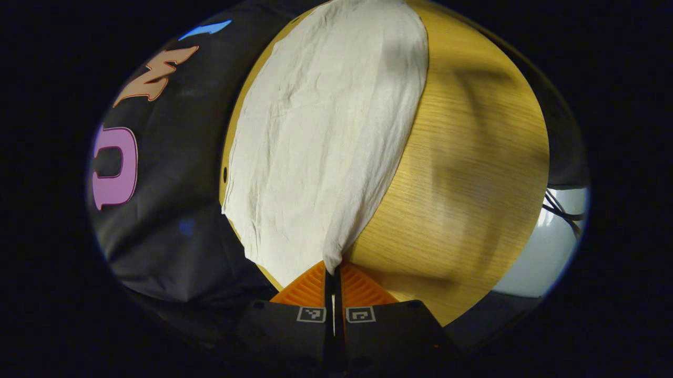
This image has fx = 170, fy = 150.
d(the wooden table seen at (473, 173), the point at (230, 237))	638 millimeters
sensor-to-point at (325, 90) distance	141 millimeters
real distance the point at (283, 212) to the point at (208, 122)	491 millimeters
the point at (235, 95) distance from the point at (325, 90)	522 millimeters
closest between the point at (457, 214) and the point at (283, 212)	the point at (457, 214)
